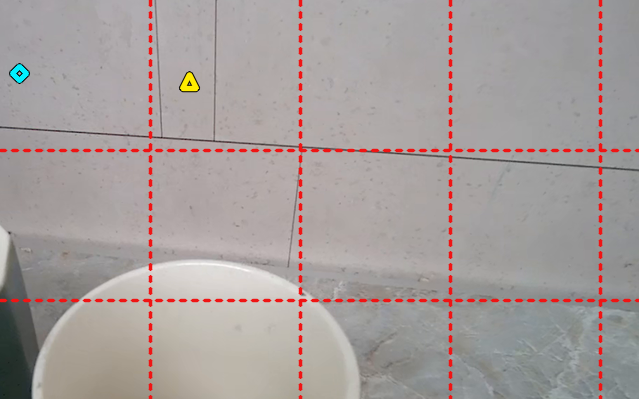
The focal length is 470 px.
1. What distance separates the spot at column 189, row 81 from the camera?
Approx. 31.7 centimeters.
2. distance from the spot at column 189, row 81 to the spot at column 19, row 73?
Approx. 12.1 centimeters.
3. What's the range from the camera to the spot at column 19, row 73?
Approx. 30.7 centimeters.
